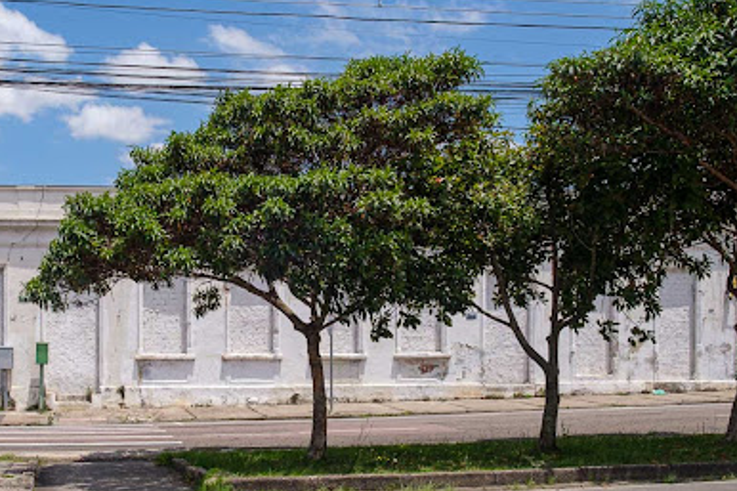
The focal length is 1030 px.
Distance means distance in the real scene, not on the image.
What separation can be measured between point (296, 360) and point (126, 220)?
15.7 metres

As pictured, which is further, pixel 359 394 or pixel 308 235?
pixel 359 394

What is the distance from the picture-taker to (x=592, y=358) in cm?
2969

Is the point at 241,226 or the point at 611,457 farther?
the point at 611,457

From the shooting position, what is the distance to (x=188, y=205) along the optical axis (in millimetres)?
12662

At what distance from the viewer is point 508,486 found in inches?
511

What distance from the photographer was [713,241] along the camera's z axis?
16204mm

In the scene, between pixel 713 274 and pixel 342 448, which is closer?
pixel 342 448

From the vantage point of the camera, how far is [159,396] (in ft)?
87.1

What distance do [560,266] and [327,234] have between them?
4517mm

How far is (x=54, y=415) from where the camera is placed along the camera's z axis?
2435 cm

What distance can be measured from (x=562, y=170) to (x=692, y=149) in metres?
1.74

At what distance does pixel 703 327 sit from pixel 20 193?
1953cm

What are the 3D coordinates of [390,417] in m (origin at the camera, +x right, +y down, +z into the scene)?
(0.52, 4.10, 24.58)

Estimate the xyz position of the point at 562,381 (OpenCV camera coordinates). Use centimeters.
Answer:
(545, 382, 2920)

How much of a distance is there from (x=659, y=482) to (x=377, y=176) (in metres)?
5.33

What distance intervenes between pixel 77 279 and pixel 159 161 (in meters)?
1.96

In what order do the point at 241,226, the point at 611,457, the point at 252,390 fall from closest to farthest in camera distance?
the point at 241,226, the point at 611,457, the point at 252,390

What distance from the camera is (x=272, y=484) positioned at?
12.6 metres

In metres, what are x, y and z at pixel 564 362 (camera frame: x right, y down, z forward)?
(5.53, 3.30, 29.36)

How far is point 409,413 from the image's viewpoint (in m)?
25.4

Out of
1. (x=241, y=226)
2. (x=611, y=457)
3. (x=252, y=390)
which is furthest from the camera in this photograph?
(x=252, y=390)

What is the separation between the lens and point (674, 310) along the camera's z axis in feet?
99.3
